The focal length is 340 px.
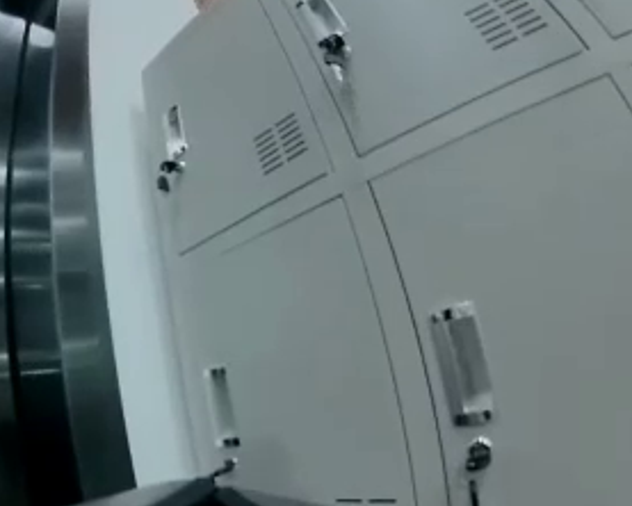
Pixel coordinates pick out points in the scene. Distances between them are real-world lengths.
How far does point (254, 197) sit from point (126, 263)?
0.717ft

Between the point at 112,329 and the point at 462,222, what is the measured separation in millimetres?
425

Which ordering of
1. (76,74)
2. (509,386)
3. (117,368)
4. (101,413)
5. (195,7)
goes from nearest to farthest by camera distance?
(509,386) < (101,413) < (117,368) < (76,74) < (195,7)

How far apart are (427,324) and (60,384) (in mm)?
396

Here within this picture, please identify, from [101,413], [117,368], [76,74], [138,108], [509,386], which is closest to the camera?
[509,386]

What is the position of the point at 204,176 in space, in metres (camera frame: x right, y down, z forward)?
(-0.159, -0.116, 0.487)

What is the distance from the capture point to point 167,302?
0.49 metres

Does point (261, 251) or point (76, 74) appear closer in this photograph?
point (261, 251)

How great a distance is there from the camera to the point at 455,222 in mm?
325

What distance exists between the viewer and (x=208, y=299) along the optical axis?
44.4cm

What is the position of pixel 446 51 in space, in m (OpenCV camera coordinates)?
(0.143, -0.211, 0.352)

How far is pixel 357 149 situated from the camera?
15.07 inches

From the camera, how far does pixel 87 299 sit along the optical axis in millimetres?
367

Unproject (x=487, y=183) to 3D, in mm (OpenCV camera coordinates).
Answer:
(156, -64, 318)

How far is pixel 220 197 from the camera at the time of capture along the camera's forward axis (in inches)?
18.34

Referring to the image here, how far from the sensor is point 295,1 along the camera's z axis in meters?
0.46

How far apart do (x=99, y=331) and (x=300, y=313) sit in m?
0.25

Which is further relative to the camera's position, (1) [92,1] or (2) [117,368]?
(1) [92,1]

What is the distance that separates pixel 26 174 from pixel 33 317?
0.26 meters

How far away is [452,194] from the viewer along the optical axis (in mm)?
330

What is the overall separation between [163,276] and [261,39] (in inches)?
15.44

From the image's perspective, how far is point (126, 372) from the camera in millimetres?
387

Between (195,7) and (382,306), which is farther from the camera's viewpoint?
(195,7)
